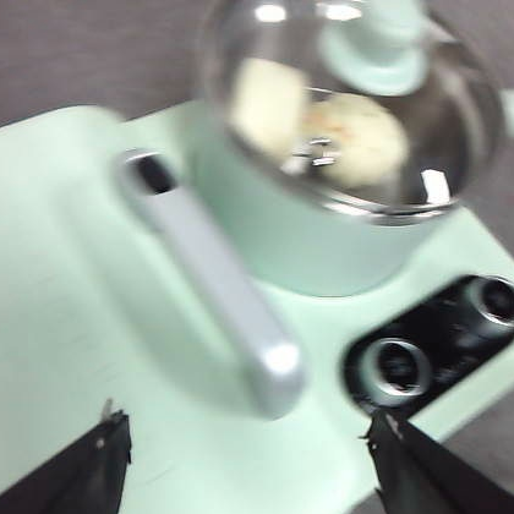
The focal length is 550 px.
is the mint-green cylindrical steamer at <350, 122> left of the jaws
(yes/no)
No
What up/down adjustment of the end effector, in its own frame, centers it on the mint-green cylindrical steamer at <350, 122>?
Up by 53 millimeters.
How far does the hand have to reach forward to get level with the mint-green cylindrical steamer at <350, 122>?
208 millimeters.
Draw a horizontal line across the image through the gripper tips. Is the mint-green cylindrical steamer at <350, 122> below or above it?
Above.
